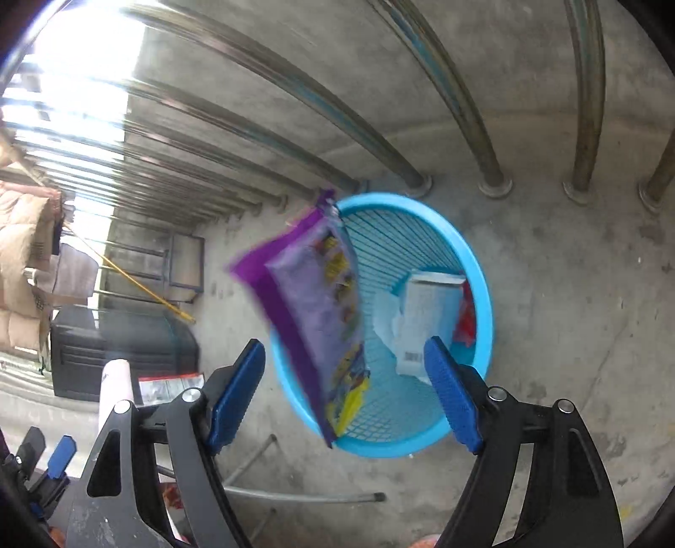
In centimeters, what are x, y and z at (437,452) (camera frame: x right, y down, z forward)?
(14.4, 26.8, 30.8)

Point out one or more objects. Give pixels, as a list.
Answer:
- bent metal rod (295, 498)
- pale blue box (430, 312)
- black bin (122, 350)
- yellow pole (139, 286)
- round blue basket (477, 273)
- bag (312, 312)

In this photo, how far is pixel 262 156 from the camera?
0.55 m

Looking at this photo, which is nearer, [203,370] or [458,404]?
[458,404]

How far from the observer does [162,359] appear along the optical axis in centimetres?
89.6

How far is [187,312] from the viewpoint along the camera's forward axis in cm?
123.1

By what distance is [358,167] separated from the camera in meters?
0.52

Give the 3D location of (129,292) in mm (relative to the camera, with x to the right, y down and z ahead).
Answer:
(-1303, 98, 1183)

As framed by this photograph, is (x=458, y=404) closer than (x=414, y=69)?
Yes

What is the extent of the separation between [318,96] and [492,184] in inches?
10.93

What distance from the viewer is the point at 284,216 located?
0.69 meters

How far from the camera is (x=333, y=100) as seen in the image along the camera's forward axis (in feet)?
0.93

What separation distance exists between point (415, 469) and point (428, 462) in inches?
1.23

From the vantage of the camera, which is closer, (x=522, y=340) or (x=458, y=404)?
(x=458, y=404)

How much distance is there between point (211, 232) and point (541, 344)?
4.223 feet

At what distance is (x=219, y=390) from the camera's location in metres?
0.07

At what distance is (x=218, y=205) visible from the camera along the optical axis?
0.88m

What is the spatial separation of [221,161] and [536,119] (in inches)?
23.64
